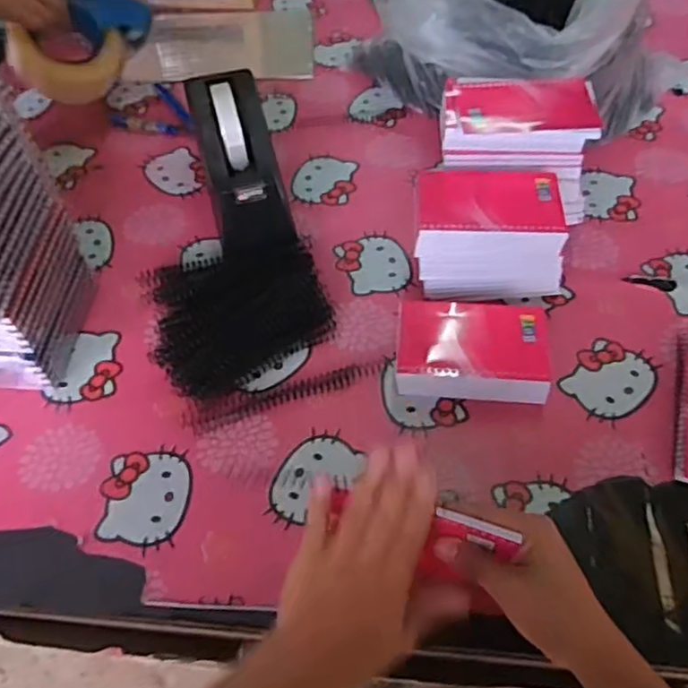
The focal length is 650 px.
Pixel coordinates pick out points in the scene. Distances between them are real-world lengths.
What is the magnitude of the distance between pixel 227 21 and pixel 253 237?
1.714 ft

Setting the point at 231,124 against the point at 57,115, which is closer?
the point at 231,124

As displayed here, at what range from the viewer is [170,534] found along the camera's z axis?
0.521 meters

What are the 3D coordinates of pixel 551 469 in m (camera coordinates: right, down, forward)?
(0.175, 0.106, 0.538)

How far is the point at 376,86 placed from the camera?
858mm

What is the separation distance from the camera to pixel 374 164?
2.533 ft

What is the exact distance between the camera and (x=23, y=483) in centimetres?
55.2

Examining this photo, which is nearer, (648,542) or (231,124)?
(648,542)

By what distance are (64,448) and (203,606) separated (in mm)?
193

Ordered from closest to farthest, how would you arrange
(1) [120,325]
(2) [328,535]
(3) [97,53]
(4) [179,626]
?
(2) [328,535] < (4) [179,626] < (1) [120,325] < (3) [97,53]

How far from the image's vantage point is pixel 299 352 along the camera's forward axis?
61.6 cm

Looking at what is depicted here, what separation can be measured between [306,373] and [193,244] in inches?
8.38

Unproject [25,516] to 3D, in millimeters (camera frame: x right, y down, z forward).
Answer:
(-256, 139, 533)

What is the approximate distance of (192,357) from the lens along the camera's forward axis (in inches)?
23.25

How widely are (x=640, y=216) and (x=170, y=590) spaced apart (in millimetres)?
601

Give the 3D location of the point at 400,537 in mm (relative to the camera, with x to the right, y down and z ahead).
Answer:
(37, 125, 418)

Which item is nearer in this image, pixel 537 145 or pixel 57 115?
pixel 537 145

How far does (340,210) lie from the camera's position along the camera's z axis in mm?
730

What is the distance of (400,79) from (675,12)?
18.95 inches

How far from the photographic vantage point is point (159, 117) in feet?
2.728

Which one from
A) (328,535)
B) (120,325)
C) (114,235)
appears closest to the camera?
(328,535)

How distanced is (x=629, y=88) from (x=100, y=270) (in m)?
0.661

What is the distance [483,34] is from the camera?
0.673 m
